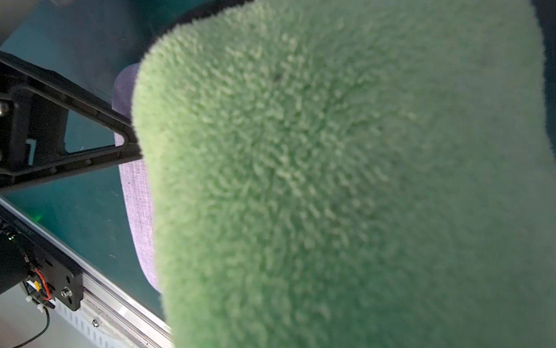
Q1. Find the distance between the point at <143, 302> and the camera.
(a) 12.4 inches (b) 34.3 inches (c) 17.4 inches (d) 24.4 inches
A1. (a)

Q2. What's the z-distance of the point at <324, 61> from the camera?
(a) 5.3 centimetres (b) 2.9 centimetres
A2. (a)

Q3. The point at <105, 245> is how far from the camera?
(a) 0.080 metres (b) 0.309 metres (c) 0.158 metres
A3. (b)

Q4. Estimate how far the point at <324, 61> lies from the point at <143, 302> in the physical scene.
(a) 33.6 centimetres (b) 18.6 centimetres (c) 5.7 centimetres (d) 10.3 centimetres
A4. (a)

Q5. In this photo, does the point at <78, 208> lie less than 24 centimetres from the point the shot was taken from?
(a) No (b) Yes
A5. (a)

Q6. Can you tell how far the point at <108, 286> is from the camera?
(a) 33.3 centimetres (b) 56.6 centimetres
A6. (a)

